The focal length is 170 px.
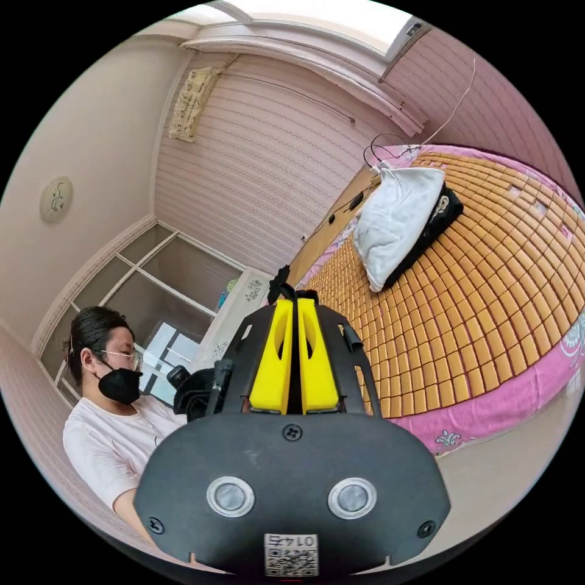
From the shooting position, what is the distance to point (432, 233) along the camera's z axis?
0.281m
